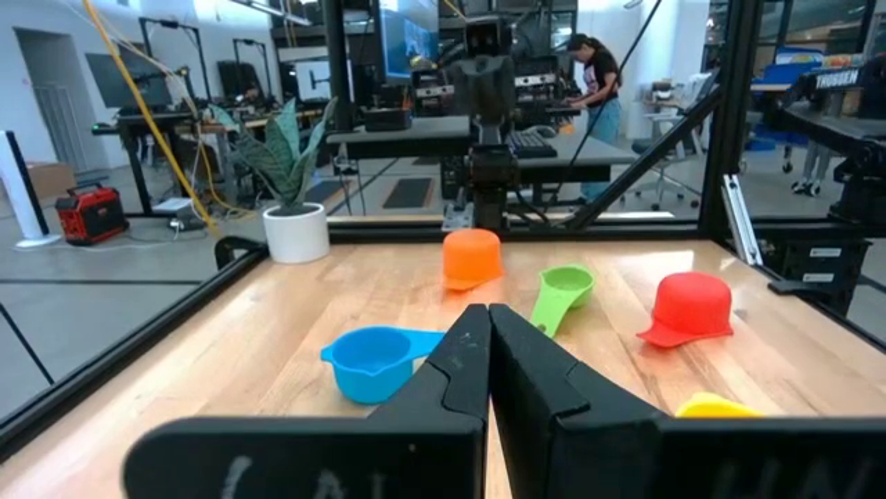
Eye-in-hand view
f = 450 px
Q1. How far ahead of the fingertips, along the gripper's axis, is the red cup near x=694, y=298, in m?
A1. 0.316 meters more.

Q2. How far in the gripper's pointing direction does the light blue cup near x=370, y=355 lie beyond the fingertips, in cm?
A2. Approximately 25.8 centimeters.

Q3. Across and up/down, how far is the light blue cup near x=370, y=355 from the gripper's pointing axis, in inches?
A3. It's 3.2 inches to the left and 6.8 inches down.

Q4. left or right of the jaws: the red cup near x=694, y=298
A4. Hmm, right.

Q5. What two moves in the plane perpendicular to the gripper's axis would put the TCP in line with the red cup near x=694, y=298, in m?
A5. To center the red cup near x=694, y=298 on the tool axis, the gripper moves 0.241 meters to the right and 0.142 meters down.

